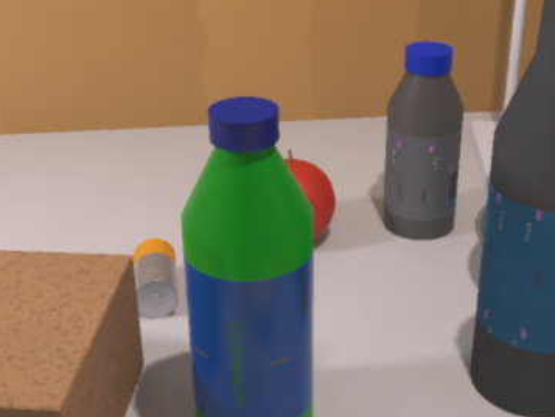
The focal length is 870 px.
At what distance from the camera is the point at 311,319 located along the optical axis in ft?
1.321

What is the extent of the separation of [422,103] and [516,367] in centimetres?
18.9

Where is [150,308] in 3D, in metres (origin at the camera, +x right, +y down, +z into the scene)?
(-0.075, 0.059, 0.509)

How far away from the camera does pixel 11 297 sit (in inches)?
16.07

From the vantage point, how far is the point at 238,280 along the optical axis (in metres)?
0.368

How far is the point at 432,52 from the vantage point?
1.778ft

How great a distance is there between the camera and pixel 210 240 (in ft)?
1.192

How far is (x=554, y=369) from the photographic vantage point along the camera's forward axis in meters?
0.419

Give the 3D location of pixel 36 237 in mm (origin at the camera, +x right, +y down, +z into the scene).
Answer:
(-167, 20, 599)

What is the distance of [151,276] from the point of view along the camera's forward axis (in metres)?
0.505

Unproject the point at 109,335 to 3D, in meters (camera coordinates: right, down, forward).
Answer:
(-0.078, 0.059, 0.405)

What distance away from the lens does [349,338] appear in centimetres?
49.3

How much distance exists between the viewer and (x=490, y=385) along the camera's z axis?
0.440 metres
